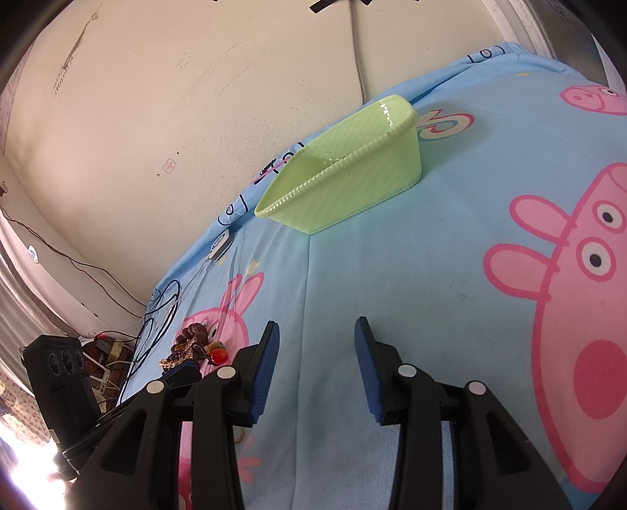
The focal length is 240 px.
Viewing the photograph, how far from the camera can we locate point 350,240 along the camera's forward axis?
0.629 ft

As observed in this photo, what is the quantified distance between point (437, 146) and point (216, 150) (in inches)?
15.67

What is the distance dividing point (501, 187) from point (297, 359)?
0.580 feet

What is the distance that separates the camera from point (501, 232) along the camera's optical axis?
0.335ft

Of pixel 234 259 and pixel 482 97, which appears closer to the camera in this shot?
pixel 482 97

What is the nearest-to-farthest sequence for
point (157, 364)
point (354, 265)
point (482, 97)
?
point (354, 265) < point (482, 97) < point (157, 364)

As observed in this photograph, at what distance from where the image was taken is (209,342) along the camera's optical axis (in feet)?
0.815

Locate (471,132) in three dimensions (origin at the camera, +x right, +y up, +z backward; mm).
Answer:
(150, 130, -168)

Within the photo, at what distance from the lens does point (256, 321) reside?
209 millimetres

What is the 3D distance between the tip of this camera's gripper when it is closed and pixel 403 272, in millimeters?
62

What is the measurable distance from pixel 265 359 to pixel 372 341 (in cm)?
4.5

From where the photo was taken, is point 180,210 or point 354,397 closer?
point 354,397

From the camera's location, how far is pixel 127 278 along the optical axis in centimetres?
63.7

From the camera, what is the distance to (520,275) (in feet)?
0.272

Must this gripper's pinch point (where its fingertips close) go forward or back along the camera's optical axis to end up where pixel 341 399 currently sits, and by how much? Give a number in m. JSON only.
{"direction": "back", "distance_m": 0.019}

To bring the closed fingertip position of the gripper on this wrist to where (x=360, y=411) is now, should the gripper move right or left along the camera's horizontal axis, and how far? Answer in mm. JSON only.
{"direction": "right", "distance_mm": 21}

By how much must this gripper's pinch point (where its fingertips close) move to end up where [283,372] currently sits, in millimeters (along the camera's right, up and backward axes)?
(-23, -33, -20)

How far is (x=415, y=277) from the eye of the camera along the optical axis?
0.423ft

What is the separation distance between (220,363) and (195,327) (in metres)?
0.090

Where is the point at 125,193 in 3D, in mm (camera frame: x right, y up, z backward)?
(-479, 189, -446)

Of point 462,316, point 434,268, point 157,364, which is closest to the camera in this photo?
point 462,316

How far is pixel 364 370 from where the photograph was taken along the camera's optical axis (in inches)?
3.63

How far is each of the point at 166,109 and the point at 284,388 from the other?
52.0 centimetres

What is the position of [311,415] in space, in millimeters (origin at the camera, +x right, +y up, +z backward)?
(-2, -81, -114)

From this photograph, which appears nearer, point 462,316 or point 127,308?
point 462,316

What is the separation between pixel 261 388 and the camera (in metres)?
0.081

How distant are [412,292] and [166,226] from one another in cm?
59.7
